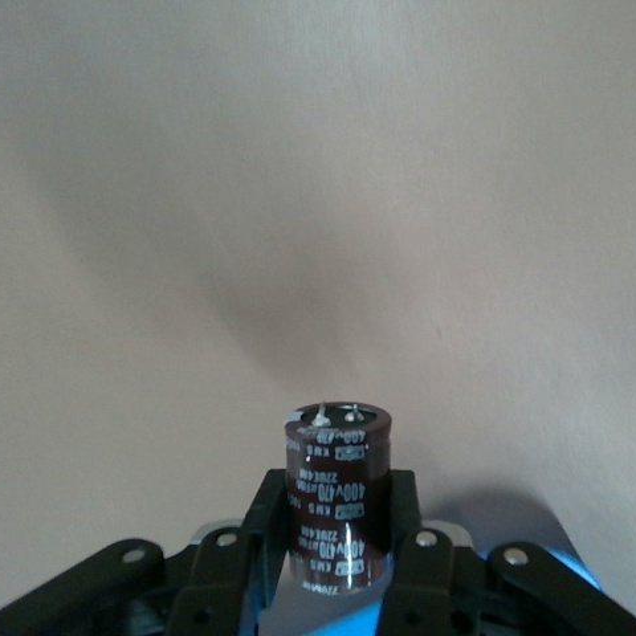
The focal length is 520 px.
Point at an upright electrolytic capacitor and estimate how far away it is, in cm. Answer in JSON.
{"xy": [338, 506], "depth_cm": 13.3}
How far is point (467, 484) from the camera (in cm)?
23.9
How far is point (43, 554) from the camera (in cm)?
26.6
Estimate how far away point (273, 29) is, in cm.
21.0
